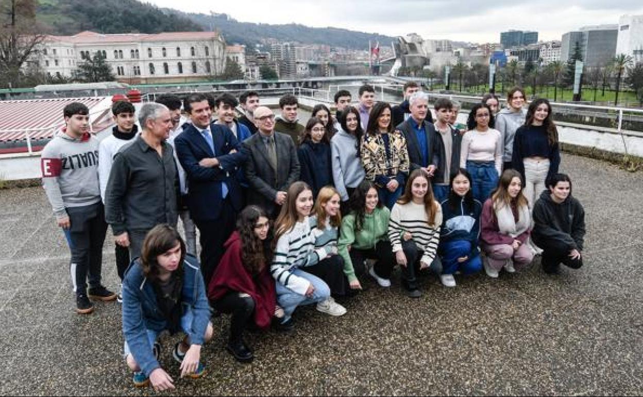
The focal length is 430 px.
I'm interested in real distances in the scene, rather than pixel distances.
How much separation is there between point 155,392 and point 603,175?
7.08 meters

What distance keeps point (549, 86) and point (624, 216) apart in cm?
6499

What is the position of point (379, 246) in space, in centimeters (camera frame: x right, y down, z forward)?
(49, 40, 358)

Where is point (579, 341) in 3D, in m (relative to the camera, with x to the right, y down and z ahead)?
(1.66, 0.92, 2.77)

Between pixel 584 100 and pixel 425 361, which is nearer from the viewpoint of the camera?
pixel 425 361

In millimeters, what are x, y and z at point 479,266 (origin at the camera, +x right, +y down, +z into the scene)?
(1338, 578, 3643)

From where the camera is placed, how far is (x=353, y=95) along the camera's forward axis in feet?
83.6

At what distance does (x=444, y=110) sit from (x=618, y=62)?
6634 centimetres

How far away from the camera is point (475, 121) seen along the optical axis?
4.32 meters

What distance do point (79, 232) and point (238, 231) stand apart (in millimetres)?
1406

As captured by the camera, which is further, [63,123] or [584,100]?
[584,100]

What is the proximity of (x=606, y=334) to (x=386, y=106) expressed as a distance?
230 cm

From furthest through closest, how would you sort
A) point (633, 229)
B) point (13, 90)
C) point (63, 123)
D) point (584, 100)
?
point (584, 100)
point (13, 90)
point (63, 123)
point (633, 229)

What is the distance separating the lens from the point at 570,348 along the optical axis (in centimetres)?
270

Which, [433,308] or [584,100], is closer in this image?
[433,308]

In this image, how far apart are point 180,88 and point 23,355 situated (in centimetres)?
4403

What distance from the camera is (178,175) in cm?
323

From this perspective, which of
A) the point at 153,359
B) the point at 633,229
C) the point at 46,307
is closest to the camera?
the point at 153,359

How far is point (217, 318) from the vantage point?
10.7 feet

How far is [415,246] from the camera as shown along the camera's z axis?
3.49 metres

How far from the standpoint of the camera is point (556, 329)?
2.91 m

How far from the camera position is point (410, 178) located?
3.48m

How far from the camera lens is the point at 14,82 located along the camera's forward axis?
4009 cm
